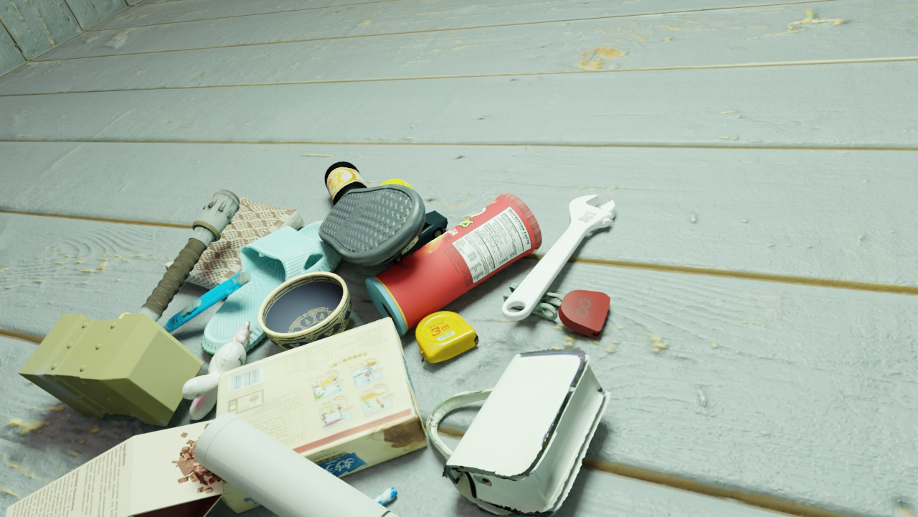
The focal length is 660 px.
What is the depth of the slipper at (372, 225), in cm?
85.0
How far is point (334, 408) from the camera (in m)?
0.673
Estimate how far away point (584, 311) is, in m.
0.735
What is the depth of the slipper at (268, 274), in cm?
90.5
